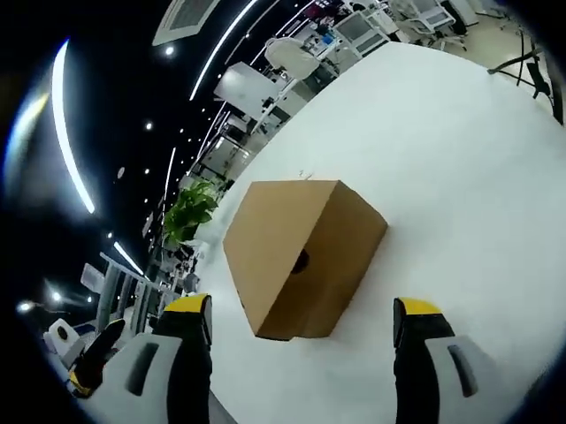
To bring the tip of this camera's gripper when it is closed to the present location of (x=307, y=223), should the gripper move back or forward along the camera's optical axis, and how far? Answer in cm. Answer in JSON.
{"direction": "forward", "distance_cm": 3.1}

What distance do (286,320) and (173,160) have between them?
663.9cm

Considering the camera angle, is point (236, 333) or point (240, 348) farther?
point (236, 333)

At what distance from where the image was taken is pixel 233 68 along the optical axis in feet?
13.826

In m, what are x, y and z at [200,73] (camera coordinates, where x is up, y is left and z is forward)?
(3.323, 2.248, 2.964)

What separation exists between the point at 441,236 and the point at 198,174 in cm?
644.2

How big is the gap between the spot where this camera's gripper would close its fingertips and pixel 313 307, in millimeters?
46

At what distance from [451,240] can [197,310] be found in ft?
0.657

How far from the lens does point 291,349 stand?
21.0 cm

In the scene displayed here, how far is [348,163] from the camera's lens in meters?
0.313

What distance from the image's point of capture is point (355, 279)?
181 millimetres

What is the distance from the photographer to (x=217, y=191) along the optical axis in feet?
18.729

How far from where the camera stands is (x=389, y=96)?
0.973 ft

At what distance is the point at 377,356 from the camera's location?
126mm

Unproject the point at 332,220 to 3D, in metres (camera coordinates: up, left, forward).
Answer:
(-0.004, -0.030, 0.154)

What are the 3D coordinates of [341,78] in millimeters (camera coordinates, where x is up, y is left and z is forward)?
(579, -191, 610)

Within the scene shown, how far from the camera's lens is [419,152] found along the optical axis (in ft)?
0.636

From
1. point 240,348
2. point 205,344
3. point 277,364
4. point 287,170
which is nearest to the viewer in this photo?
point 205,344

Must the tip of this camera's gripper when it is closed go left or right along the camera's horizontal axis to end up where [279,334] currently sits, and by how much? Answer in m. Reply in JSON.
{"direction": "left", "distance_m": 0.028}

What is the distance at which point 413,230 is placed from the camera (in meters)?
0.166

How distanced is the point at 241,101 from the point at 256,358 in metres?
6.262

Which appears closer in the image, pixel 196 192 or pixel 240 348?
pixel 240 348

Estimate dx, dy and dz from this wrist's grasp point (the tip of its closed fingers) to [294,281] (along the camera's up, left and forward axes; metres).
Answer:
(0.001, 0.012, 0.020)

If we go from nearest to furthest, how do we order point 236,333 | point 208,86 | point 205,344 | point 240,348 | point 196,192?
1. point 205,344
2. point 240,348
3. point 236,333
4. point 196,192
5. point 208,86

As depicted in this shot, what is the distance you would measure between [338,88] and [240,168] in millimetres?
5718

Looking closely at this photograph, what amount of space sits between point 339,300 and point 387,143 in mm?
236

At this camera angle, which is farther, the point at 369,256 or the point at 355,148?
the point at 355,148
